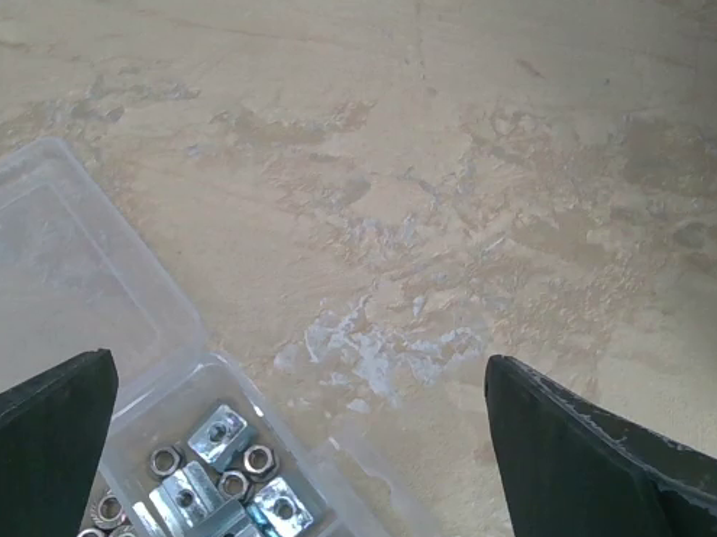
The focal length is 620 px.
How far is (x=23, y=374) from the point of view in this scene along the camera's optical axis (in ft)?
0.728

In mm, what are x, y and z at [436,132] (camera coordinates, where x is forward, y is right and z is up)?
(283, 35, 61)

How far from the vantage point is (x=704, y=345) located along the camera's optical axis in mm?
237

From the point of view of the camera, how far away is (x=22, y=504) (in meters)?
0.101

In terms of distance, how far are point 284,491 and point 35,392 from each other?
10.7 cm

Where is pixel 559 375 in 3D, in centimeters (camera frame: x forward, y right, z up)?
(23.0, 7.3, -3.9)

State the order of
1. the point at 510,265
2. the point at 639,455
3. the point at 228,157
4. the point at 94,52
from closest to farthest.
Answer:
the point at 639,455 → the point at 510,265 → the point at 228,157 → the point at 94,52

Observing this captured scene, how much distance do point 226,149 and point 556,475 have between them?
21.4 centimetres

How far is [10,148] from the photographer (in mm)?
275

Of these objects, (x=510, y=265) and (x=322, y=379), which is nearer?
(x=322, y=379)

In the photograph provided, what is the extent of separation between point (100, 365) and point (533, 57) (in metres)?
0.254

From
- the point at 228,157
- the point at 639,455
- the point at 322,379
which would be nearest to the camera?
the point at 639,455

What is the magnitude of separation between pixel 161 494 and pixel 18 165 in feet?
0.534

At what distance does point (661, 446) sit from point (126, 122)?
0.854 feet

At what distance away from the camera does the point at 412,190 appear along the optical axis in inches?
10.53

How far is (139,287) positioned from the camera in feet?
0.791

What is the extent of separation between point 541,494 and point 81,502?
92 mm

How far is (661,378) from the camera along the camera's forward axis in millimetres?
230

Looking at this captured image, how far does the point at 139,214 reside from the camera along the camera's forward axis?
10.20 inches

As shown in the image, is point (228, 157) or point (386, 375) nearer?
point (386, 375)

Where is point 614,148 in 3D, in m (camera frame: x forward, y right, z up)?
(0.280, 0.113, 0.053)

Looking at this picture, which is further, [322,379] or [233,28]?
[233,28]

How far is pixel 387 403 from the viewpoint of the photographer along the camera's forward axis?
0.224m
